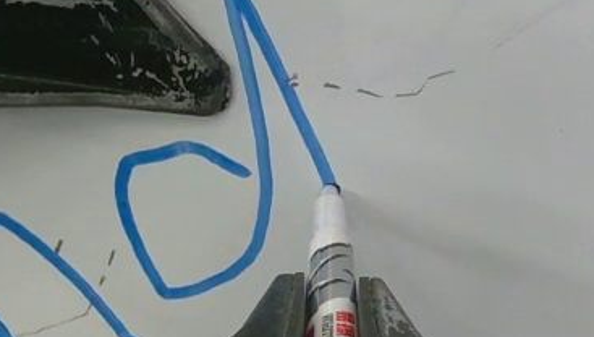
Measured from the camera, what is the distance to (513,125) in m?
0.172

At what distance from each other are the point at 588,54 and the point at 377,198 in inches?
2.45

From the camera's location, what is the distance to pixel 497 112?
0.171m

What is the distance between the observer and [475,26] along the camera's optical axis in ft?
0.535

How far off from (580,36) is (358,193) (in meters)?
0.066

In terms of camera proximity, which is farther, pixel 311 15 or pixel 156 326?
pixel 156 326

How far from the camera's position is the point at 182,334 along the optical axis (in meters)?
0.191

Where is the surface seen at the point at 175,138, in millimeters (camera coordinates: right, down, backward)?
(-29, -7, -173)

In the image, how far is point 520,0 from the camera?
6.33 inches

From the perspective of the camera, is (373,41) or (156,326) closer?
(373,41)

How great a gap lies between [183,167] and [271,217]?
0.025 meters

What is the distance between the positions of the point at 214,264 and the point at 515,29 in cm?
9.5

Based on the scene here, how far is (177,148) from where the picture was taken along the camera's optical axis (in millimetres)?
174

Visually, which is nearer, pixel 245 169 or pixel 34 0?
pixel 34 0

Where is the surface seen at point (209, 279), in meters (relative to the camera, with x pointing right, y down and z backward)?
(-0.023, 0.029, -0.186)

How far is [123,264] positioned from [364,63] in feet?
0.264

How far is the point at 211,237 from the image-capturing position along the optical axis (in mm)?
182

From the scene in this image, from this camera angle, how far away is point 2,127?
172mm

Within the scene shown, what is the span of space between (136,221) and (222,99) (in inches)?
1.56

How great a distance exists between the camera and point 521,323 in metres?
0.191

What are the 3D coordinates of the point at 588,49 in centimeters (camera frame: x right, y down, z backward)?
(7.0, -2.9, -16.5)
